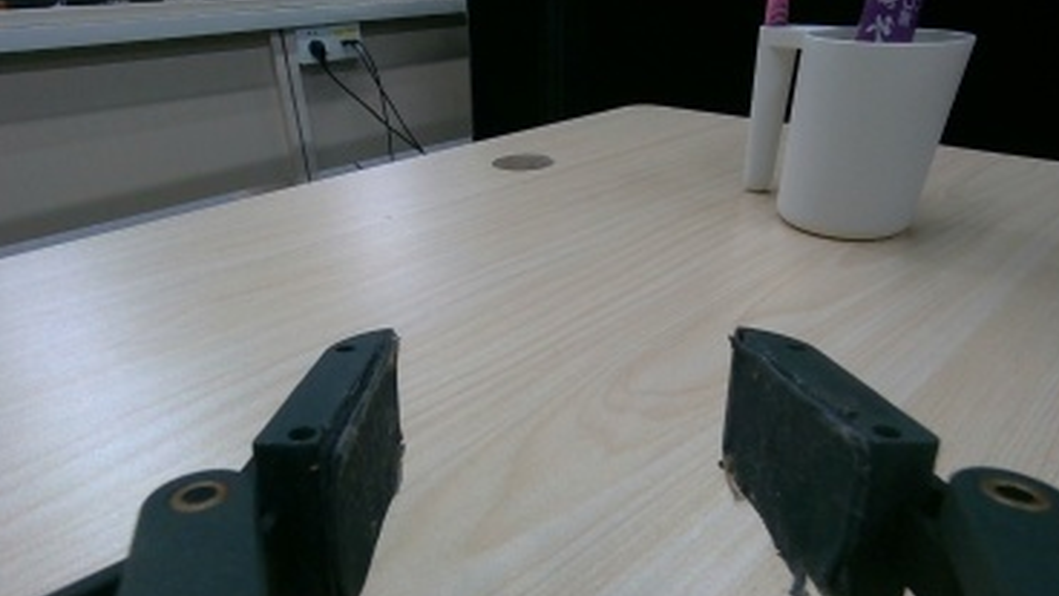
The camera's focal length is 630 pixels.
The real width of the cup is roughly 10.2 centimetres.
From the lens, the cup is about 28.8 centimetres away.
